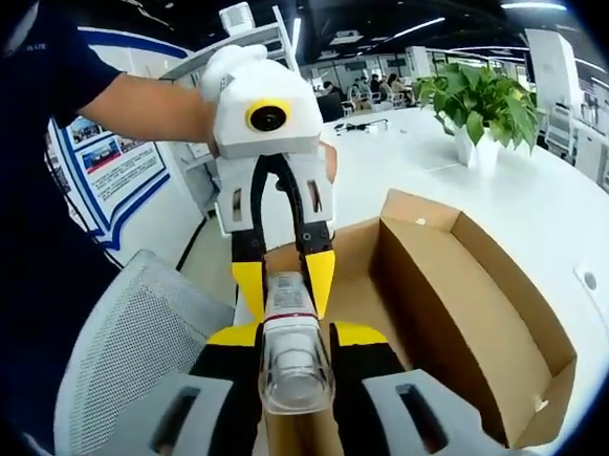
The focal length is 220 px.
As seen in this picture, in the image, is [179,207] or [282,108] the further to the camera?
[179,207]

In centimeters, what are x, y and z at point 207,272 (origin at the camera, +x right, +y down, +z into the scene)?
(-80.9, 36.9, 168.8)

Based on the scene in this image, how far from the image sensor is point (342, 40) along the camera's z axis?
4291 mm

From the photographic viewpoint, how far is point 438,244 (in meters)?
0.235

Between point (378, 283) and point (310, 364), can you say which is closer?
point (310, 364)

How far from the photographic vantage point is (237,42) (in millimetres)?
1593

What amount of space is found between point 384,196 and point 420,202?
8.43 inches

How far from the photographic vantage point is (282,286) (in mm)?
141

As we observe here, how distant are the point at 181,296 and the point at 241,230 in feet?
0.660

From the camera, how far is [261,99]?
0.110 metres

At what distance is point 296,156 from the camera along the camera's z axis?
16.5cm

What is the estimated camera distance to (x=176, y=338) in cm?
22.9

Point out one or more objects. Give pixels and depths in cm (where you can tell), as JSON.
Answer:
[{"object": "white table", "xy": [547, 220]}, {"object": "potted plant", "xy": [484, 94]}, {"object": "chair", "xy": [128, 346], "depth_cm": 17.2}, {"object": "clear cap", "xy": [296, 375]}, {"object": "box", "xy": [463, 294], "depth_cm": 16.0}]

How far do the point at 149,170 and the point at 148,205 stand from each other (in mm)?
329

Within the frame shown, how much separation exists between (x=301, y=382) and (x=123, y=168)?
1.866m

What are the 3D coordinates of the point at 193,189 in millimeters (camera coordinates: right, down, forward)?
(-1248, -438, 2239)

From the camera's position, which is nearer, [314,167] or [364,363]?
[364,363]

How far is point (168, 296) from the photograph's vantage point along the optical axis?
0.816 feet
